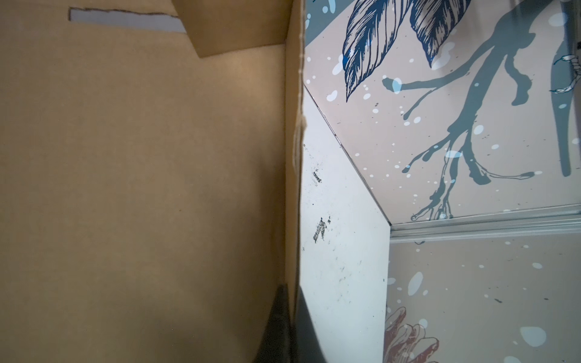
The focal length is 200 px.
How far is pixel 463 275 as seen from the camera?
48.7cm

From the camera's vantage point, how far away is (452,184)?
1.662 feet

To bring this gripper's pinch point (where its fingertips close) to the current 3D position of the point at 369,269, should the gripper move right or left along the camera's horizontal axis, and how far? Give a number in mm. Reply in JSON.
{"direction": "right", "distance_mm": 180}

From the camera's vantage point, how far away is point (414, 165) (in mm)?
515

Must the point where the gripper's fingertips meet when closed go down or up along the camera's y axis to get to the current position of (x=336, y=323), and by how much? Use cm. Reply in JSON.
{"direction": "down", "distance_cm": 17.3}

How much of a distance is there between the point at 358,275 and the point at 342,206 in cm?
13.5

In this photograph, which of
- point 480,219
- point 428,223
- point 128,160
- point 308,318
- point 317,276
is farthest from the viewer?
point 428,223

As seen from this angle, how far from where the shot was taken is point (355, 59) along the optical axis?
41.6cm

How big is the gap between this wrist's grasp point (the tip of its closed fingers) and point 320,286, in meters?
0.27

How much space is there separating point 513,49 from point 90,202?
0.55 metres

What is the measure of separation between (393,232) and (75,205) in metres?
0.73

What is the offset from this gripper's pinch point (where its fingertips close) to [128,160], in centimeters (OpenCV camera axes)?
(-7.7, -5.9, 0.4)

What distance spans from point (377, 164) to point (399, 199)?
0.13 m

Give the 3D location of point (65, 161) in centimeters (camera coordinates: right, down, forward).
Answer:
(-9.8, -0.7, 8.9)

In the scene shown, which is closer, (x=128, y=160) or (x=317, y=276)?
(x=128, y=160)

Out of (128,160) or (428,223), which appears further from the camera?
(428,223)

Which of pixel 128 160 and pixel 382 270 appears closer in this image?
pixel 128 160

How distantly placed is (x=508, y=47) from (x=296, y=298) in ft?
1.61

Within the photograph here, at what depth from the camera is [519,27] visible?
1.018ft

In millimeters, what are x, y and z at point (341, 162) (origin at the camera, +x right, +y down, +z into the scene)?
(122, -35, 479)

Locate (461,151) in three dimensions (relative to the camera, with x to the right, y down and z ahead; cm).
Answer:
(38.0, -5.6, 45.3)

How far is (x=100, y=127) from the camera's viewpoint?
0.10 m

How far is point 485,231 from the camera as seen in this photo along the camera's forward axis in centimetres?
51.3

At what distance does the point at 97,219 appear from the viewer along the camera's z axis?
0.09m

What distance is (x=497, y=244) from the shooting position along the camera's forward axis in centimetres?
48.6

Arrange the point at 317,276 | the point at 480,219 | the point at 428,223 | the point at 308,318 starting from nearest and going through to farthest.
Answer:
the point at 308,318
the point at 317,276
the point at 480,219
the point at 428,223

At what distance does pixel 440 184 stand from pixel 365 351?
15.77 inches
